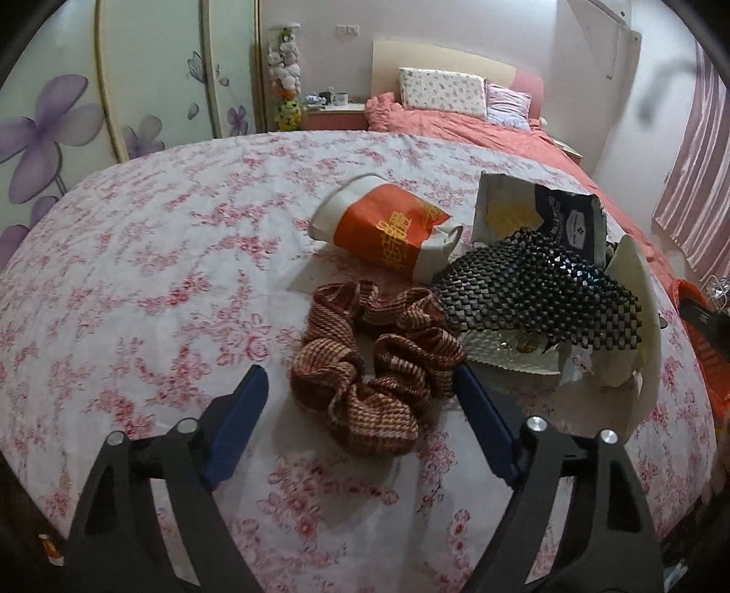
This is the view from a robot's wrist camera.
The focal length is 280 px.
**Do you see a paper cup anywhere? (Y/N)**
Y

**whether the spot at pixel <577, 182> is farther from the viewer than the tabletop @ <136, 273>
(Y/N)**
Y

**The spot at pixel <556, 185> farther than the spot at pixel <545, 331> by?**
around 0.229 meters

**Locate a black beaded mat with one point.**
<539, 292>

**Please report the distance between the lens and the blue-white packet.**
I don't see any blue-white packet in this image.

